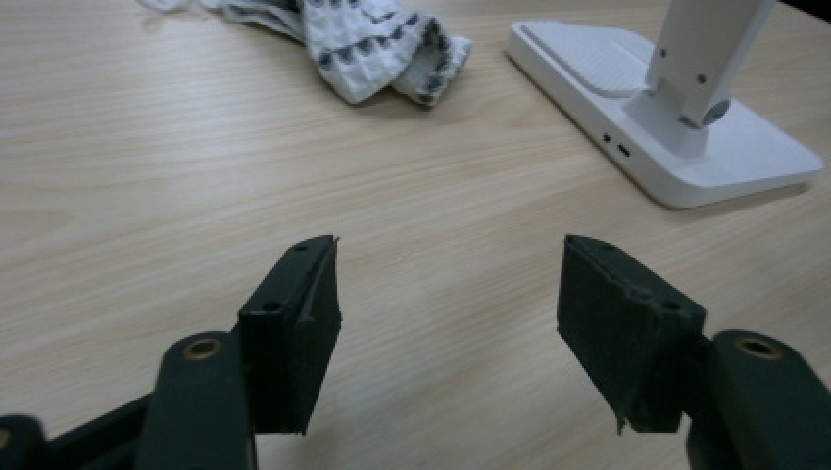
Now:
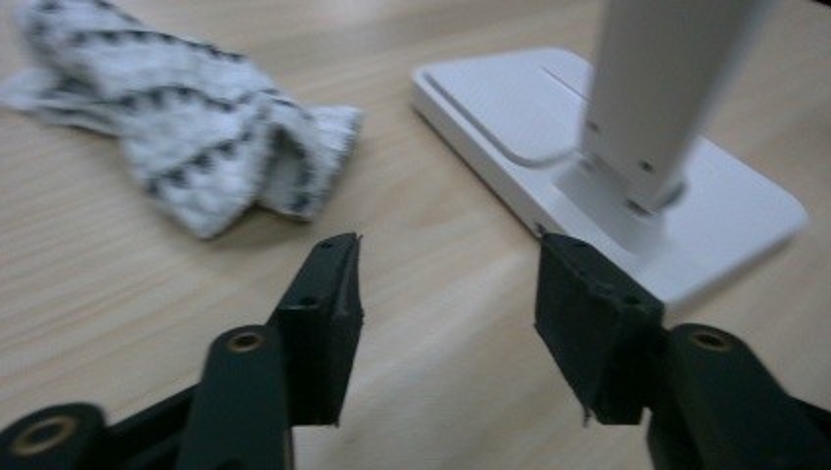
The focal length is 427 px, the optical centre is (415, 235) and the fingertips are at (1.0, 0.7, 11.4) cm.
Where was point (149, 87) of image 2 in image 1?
out of view
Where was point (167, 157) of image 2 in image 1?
[338, 41]
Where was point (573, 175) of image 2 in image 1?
[638, 101]
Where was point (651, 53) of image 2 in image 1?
out of view
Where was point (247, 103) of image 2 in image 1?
[390, 18]
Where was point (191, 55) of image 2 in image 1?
out of view
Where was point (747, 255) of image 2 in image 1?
[770, 177]
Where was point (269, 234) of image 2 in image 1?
[399, 111]
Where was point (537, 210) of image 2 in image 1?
[607, 123]
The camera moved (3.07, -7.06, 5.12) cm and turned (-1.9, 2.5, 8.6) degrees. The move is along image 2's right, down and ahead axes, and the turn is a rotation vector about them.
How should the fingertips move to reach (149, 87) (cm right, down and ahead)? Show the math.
Same point in image 1: out of view, so can't triangulate
Estimated depth ~ 18.4 cm
Right of the camera ~ -11.6 cm
Down from the camera ~ -6.5 cm
From the fingertips = (right, down, depth) - fingertips = (-11.6, -6.5, 18.4) - (1.0, 0.7, 11.4) = (-12.6, -7.2, 7.0) cm
Between the fingers? no
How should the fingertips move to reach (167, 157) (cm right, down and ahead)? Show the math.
Same point in image 1: (338, 41)
Lens distortion: small
With the camera's turn undone = (338, 41) rotated by (1.9, -2.5, -8.6) degrees = (287, 37)
Shift in x = 287 - 167 = 120 px
Pixels from centre = 287 - 415 = -128 px
Depth = (focal length * move right - pixels from centre * move ahead) / shift = (427 * 3.07 - (-128) * 5.12) / 120 = (1310.89 - (-655.36)) / 120 = 1966.25 / 120 = 16.4 cm
Right of the camera = (x - centre x) * depth / focal length = (167 - 415) * 16.4 / 427 = -9.5 cm
Down from the camera = (y - centre y) * depth / focal length = (157 - 235) * 16.4 / 427 = -3.0 cm
From the fingertips = (right, down, depth) - fingertips = (-9.5, -3.0, 16.4) - (1.0, 0.7, 11.4) = (-10.5, -3.7, 5.0) cm
Between the fingers? no
